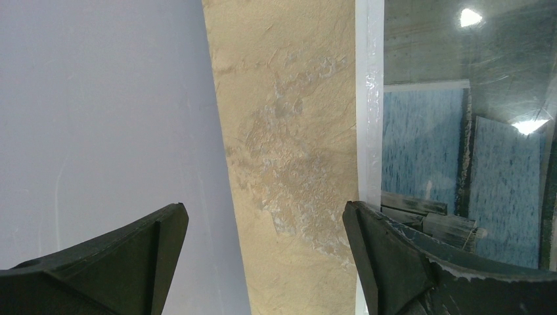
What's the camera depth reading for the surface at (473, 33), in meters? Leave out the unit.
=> 0.101
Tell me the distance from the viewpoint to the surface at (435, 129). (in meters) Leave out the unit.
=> 0.115
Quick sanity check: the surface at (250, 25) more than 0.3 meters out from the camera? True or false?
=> false
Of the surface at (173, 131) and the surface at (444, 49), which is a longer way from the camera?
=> surface at (173, 131)
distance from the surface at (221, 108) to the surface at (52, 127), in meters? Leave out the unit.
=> 0.117
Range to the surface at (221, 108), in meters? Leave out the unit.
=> 0.231
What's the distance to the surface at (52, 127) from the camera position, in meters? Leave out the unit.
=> 0.193
